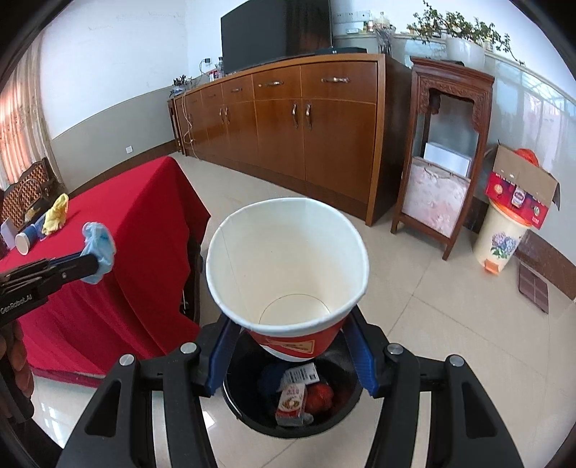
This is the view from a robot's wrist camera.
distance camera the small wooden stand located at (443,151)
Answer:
727 mm
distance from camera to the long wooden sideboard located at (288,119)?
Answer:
998 mm
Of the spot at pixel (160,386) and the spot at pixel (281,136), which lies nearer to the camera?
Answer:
the spot at pixel (160,386)
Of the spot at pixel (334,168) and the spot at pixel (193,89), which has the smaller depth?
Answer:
the spot at pixel (334,168)
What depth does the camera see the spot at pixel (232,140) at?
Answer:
1449 mm
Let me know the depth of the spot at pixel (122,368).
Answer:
54 mm
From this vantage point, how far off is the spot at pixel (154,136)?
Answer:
2232 mm
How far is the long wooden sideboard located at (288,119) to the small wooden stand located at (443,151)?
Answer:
770 mm
